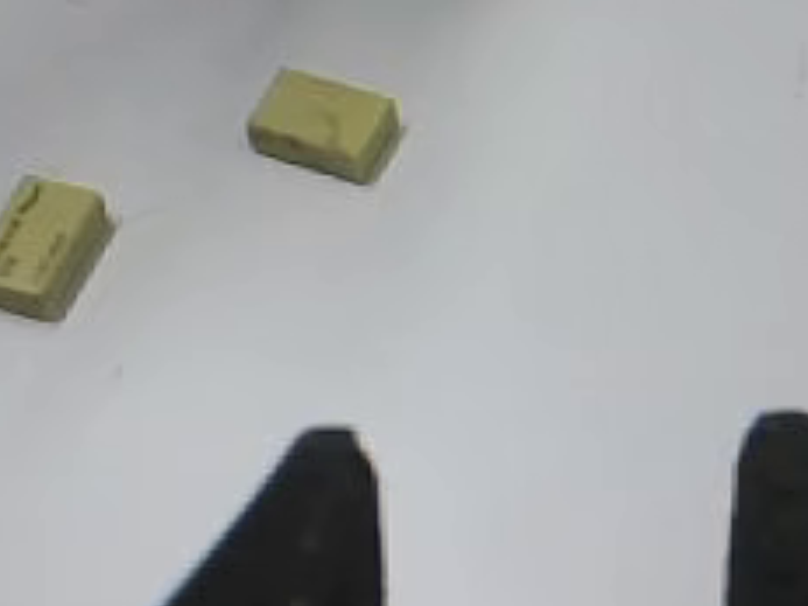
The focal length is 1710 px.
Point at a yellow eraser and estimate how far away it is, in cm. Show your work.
Pixel: (29, 267)
Edges: (6, 309), (75, 187)
Size in the image = sqrt((75 - 6)^2 + (309 - 187)^2) = 140 px
Real size: about 3.3 cm
Depth = focal length * real size / size in the image = 1710 * 3.3 / 140 = 40.3 cm
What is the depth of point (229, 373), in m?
0.389
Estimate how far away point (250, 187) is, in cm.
42.1
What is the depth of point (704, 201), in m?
0.415
